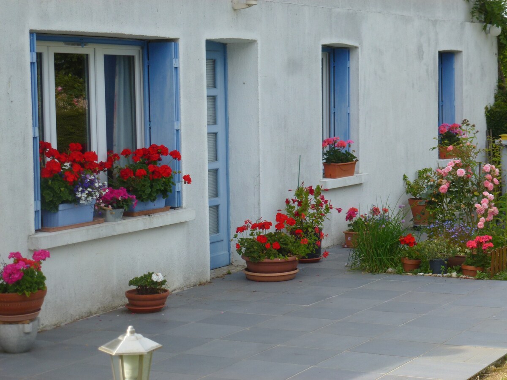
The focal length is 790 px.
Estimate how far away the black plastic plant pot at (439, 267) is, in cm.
820.3
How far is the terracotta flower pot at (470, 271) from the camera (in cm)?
799.2
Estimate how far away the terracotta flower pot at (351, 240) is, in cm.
985.9
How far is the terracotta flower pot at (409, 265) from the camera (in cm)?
836.7
